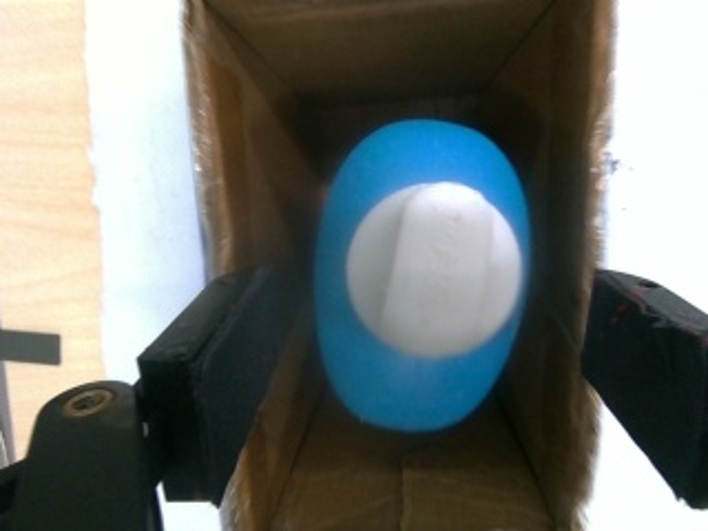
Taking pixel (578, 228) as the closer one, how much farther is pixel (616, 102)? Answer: Along the depth axis, pixel (616, 102) lies beyond pixel (578, 228) by 0.131 m.
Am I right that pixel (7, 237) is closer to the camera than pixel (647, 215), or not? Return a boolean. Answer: False
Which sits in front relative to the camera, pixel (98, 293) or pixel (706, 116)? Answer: Checking pixel (98, 293) against pixel (706, 116), the one with less depth is pixel (706, 116).
